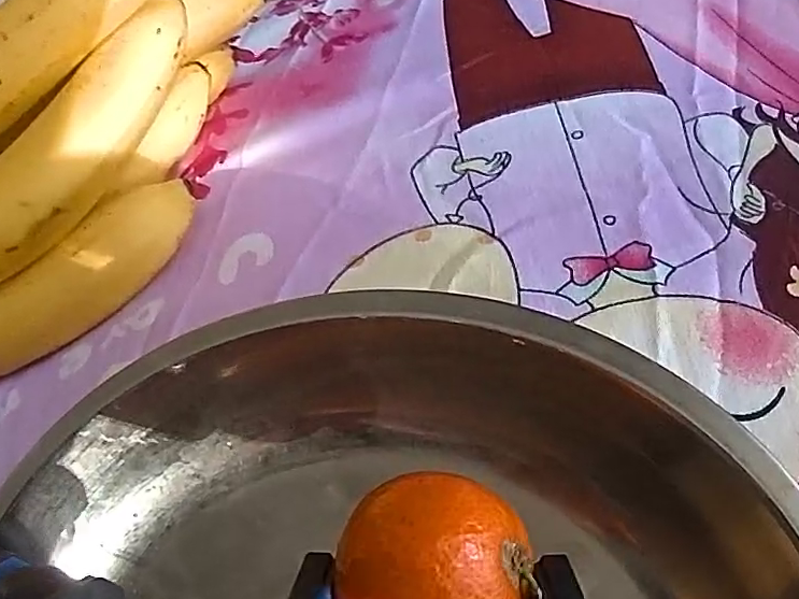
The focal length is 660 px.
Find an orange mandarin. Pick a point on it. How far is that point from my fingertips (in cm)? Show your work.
Where the fingertips would meet: at (433, 580), depth: about 12.9 cm
Orange mandarin: at (431, 574), depth: about 10.2 cm
Ahead = object depth - fingertip depth = 10.2 - 12.9 = -2.7 cm
Right of the fingertips: about -0.1 cm
Down from the fingertips: about -0.9 cm
Total distance = sqrt(ahead^2 + right^2 + down^2) = sqrt((-2.7)^2 + (-0.1)^2 + (-0.9)^2) = 2.8 cm
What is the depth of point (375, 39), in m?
0.262
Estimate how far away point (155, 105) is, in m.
0.198
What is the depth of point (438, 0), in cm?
27.0
